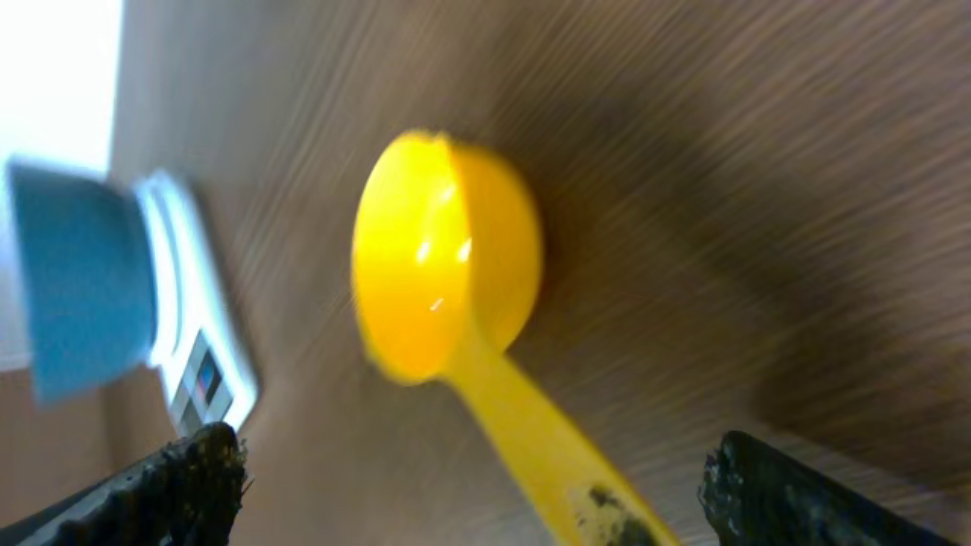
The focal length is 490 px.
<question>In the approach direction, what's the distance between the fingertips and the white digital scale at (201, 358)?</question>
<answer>0.202 m.</answer>
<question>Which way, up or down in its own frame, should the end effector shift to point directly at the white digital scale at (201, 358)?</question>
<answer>Down.</answer>
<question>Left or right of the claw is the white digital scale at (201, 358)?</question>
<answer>Left.</answer>
